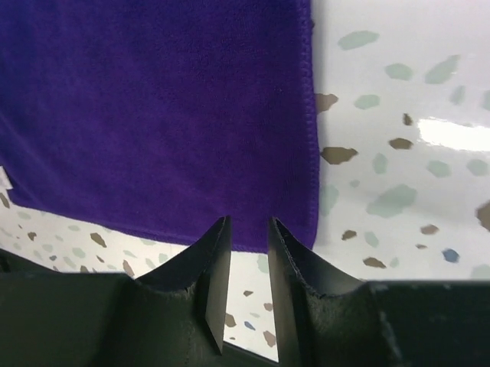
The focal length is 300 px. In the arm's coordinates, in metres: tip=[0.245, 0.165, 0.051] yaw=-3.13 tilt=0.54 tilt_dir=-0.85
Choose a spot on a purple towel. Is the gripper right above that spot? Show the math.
Purple towel: at (157, 118)
Going straight down, the gripper lands at: (273, 188)
Offset right in the picture ≈ -0.077 m
Offset up in the picture ≈ 0.037 m
Picture right, in the arm's axes = (cos(yaw), sin(yaw)) = (cos(-3.13), sin(-3.13)) = (-1.000, -0.012)
Picture up, in the arm's axes = (-sin(yaw), cos(yaw)) = (0.012, -1.000)
Move = offset right · picture right + offset up · picture up = -0.077 · (-1.000, -0.012) + 0.037 · (0.012, -1.000) = (0.077, -0.036) m
Goal = tip + move = (0.245, 0.165) + (0.077, -0.036) = (0.322, 0.129) m
Distance to move = √(0.077² + (-0.036)²) = 0.085 m
Lined up (within 0.02 m)? 0.085 ≥ 0.02, so no
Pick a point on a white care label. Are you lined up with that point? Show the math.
White care label: at (5, 185)
Going straight down, the gripper lands at: (273, 188)
Offset right in the picture ≈ -0.282 m
Offset up in the picture ≈ -0.050 m
Picture right, in the arm's axes = (cos(yaw), sin(yaw)) = (cos(-3.13), sin(-3.13)) = (-1.000, -0.012)
Picture up, in the arm's axes = (-sin(yaw), cos(yaw)) = (0.012, -1.000)
Move = offset right · picture right + offset up · picture up = -0.282 · (-1.000, -0.012) + (-0.050) · (0.012, -1.000) = (0.281, 0.053) m
Goal = tip + move = (0.245, 0.165) + (0.281, 0.053) = (0.526, 0.218) m
Distance to move = √(0.281² + 0.053²) = 0.286 m
Lined up (within 0.02 m)? 0.286 ≥ 0.02, so no
